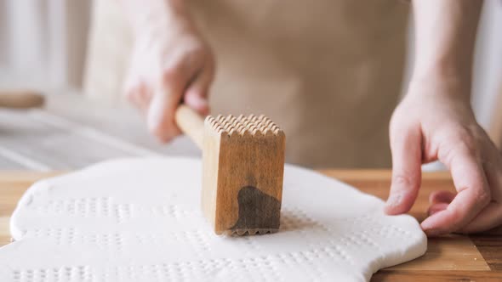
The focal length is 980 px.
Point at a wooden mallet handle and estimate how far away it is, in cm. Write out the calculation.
Pixel: (191, 124)
Opposite edges: (179, 105), (202, 148)
Size in the image = √((202 - 179)² + (148 - 105)²) = 49 px
Actual size ≈ 3.8 cm
Depth = focal length · actual size / size in the image = 980 · 3.8 / 49 = 76.0 cm
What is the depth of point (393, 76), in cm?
100.8
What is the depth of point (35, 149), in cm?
90.7
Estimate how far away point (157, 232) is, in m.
0.659
